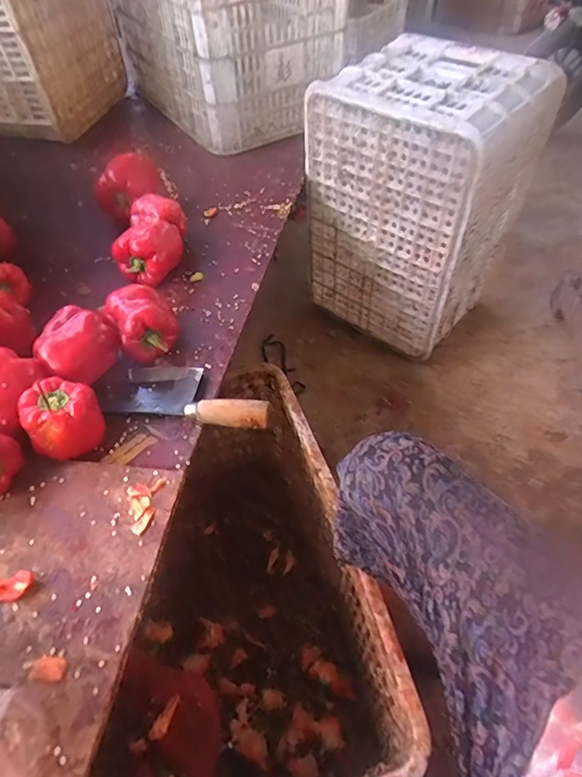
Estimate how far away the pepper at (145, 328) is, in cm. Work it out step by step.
Endpoints: (125, 286), (161, 356)
Real size ≈ 10.6 cm
Size in pixels = √((161 - 125)² + (356 - 286)²) = 79 px
Focal length ≈ 470 px
Depth = focal length × real size / size in pixels = 470 × 10.6 / 79 = 63.1 cm
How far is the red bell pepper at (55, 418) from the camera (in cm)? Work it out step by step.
Endpoints: (18, 418), (104, 418)
Real size ≈ 9.5 cm
Size in pixels = 104 - 18 = 86 px
Depth = focal length × real size / size in pixels = 470 × 9.5 / 86 = 51.9 cm
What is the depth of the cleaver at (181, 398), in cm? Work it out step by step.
Endpoints: (100, 383), (269, 404)
Real size ≈ 21.0 cm
Size in pixels = √((269 - 100)² + (404 - 383)²) = 170 px
Depth = focal length × real size / size in pixels = 470 × 21.0 / 170 = 58.1 cm
